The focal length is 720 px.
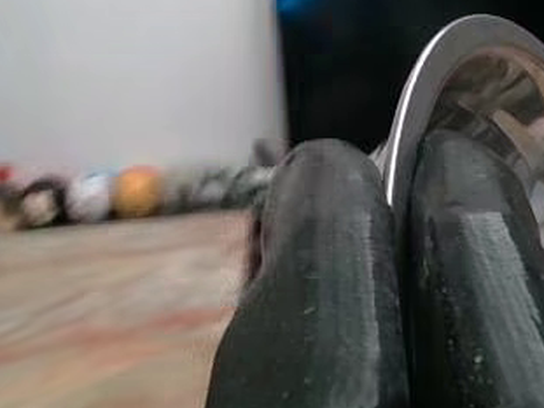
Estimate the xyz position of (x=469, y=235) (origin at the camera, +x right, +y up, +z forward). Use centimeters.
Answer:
(2.0, -0.3, 7.0)

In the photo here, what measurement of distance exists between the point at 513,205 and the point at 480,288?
0.017 metres

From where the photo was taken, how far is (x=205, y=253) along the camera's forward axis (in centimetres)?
88.4

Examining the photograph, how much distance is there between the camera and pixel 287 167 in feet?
0.312

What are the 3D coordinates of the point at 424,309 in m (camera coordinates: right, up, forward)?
(0.015, -0.010, 0.069)

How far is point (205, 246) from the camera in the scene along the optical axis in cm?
90.6

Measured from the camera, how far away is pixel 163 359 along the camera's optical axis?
61.5cm

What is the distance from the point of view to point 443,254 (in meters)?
0.070

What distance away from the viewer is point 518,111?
0.175 m

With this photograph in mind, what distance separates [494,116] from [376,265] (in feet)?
0.381

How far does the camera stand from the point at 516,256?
6.7 cm

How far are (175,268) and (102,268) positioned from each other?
96 mm

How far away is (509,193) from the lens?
82 mm

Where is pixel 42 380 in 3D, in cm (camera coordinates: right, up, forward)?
(-18.4, -14.1, 60.7)

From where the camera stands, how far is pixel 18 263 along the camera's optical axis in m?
0.927
